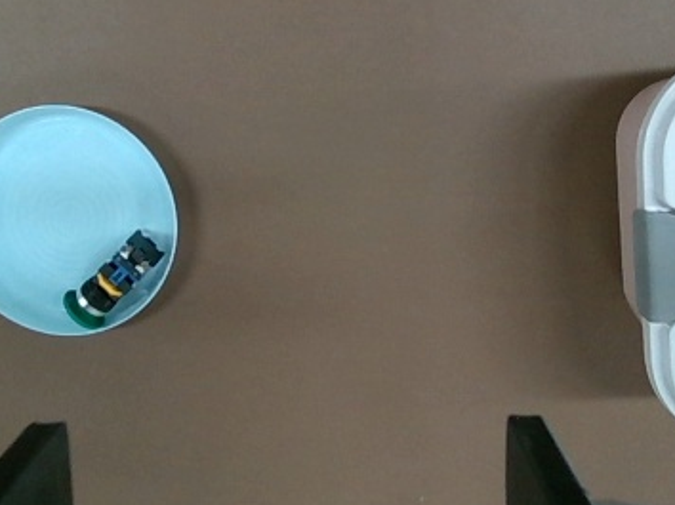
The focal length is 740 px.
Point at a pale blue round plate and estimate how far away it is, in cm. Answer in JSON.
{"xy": [56, 183], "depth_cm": 59.0}
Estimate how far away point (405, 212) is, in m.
0.578
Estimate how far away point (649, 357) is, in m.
0.434
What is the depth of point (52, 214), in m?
0.594
